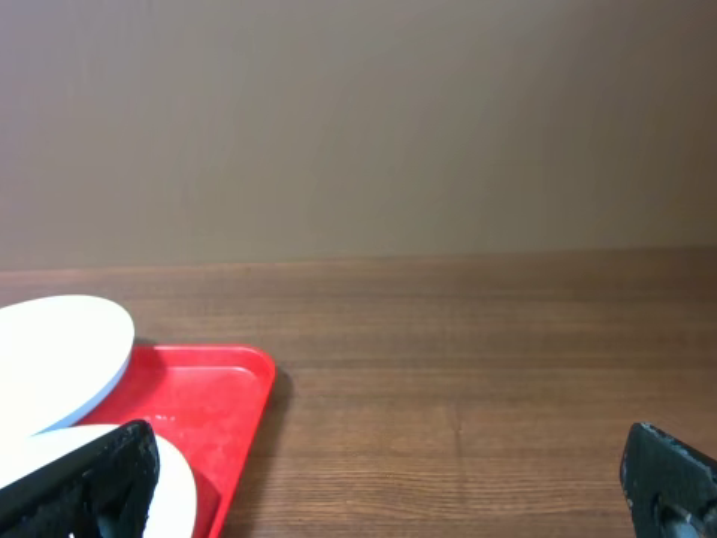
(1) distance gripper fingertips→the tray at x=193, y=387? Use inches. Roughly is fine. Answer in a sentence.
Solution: It measures 14 inches.
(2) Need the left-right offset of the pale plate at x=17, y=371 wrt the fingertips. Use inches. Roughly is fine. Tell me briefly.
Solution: Just about 12 inches left.
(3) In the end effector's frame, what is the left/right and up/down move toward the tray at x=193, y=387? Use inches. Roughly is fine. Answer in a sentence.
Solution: It's 6 inches left and 7 inches down in the gripper's frame.
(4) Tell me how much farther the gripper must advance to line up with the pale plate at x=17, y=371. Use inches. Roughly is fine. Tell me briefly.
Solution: 10 inches in the pointing direction.
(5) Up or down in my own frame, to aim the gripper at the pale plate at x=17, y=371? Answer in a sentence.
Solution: The gripper should go down.
